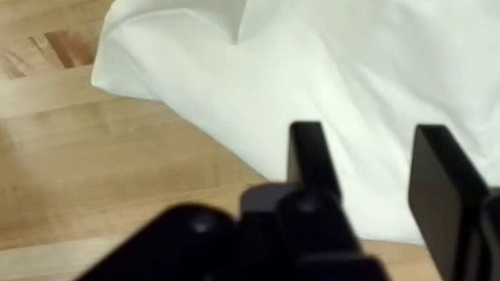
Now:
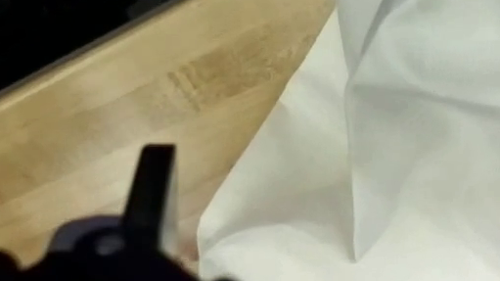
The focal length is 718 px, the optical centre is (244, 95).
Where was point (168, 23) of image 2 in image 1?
out of view
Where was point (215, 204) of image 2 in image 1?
out of view
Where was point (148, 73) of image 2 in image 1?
out of view
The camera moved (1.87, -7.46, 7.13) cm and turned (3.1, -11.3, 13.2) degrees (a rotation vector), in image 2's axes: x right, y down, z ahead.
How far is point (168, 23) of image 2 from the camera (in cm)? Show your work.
In image 1: out of view, so can't triangulate
Depth ≈ 35.2 cm
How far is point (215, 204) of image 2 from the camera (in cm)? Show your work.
In image 1: out of view, so can't triangulate
Depth ≈ 31.8 cm
